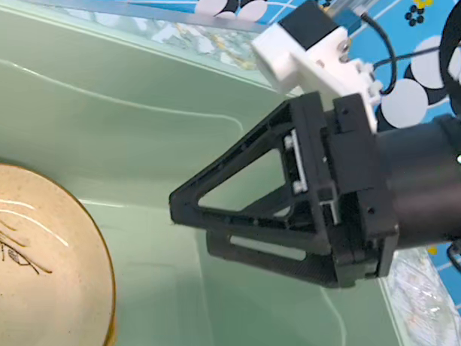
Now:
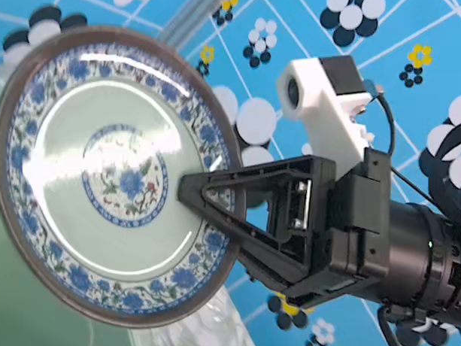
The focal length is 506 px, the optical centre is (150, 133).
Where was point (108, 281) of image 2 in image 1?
moved
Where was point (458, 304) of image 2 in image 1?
moved
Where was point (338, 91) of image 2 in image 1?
moved
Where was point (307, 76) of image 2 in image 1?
moved
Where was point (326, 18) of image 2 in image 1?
out of view
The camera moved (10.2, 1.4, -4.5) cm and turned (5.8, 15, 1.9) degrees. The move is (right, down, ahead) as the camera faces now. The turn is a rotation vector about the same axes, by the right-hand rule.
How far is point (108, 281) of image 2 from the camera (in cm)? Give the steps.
In image 1: it moved, so can't triangulate
Depth ≈ 25.8 cm
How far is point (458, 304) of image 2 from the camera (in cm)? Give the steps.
In image 1: it moved, so can't triangulate
Depth ≈ 26.5 cm
